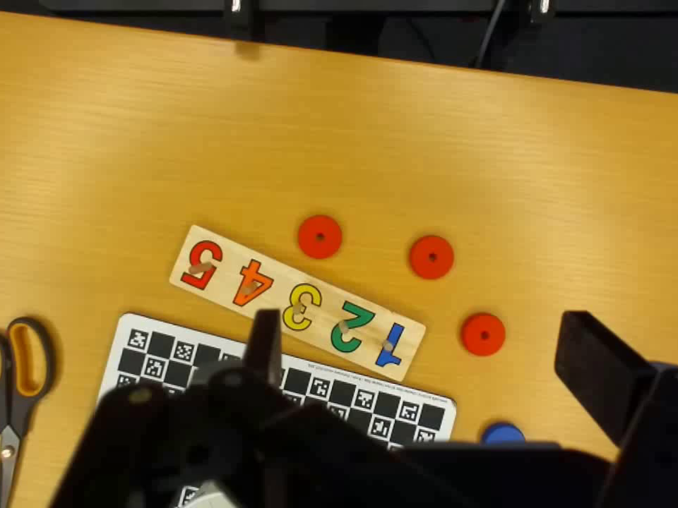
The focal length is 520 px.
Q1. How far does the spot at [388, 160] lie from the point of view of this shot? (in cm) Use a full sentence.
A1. The depth of the spot at [388, 160] is 44.1 cm.

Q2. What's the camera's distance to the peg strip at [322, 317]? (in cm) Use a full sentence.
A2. From the viewpoint of this photo, the peg strip at [322, 317] is 43.9 cm away.

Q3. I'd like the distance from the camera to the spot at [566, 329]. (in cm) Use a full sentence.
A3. The z-distance from the camera to the spot at [566, 329] is 15.9 cm.

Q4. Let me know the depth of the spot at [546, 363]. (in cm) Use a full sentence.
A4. Looking through the camera, the spot at [546, 363] is about 45.8 cm away.

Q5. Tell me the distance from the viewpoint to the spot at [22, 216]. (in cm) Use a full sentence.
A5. Measured from the camera, the spot at [22, 216] is 43.1 cm away.

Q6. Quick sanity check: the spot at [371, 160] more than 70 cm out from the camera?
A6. No

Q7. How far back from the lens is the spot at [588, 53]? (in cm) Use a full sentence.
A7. Relative to the camera, the spot at [588, 53] sits at a depth of 45.8 cm.

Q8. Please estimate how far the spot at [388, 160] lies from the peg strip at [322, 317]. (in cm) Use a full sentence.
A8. The estimated distance from the peg strip at [322, 317] to the spot at [388, 160] is 14.4 cm.

